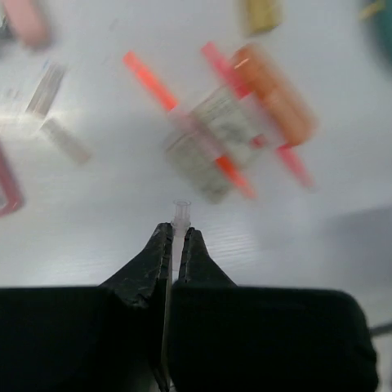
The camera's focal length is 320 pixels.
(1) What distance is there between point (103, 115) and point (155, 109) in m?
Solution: 0.036 metres
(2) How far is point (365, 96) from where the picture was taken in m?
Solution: 0.276 metres
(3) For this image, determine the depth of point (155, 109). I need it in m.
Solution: 0.224 metres
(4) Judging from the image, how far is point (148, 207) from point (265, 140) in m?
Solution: 0.103 metres
